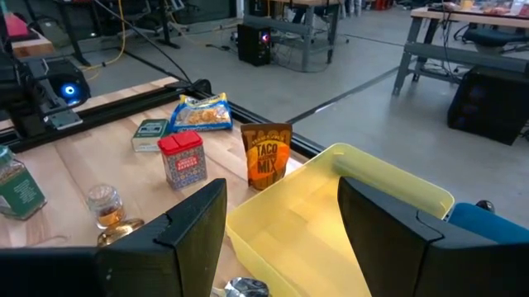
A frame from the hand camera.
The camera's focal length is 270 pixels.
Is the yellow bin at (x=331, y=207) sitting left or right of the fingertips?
right
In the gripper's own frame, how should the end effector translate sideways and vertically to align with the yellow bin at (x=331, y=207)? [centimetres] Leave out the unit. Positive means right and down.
[9.7, 18.5]
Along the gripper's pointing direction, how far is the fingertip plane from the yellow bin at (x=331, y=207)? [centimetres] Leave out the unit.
27.0
